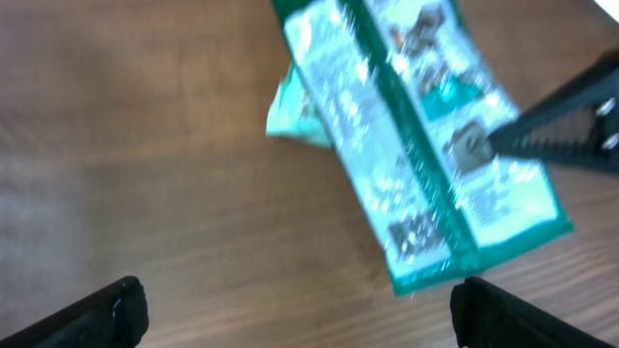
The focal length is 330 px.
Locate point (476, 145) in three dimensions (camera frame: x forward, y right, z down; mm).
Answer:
(236, 120, -21)

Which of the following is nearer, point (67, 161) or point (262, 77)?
point (67, 161)

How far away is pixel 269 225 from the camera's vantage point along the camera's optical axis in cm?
28.2

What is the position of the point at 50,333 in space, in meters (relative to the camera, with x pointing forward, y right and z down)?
(0.061, -0.050, 0.031)

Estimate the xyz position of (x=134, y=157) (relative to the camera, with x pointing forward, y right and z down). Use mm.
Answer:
(273, -148, -14)

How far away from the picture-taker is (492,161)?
23.5 centimetres

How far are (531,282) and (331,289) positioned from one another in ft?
0.668

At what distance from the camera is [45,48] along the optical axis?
279 mm

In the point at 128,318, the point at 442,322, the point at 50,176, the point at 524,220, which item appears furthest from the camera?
the point at 442,322

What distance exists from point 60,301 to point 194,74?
0.213m

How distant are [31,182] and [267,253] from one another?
19.4 cm

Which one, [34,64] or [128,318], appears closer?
[128,318]

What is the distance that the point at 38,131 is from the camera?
0.263 meters

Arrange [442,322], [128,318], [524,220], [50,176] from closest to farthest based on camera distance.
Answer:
[128,318]
[524,220]
[50,176]
[442,322]

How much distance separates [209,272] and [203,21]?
0.234 metres

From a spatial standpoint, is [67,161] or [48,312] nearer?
[48,312]

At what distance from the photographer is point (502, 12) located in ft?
1.301

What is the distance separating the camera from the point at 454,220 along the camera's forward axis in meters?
0.244

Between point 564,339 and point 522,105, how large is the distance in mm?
379

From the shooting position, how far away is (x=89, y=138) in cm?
26.9

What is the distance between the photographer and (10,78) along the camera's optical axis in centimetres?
26.8

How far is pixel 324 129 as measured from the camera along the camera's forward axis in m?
0.287

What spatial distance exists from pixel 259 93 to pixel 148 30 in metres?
0.118
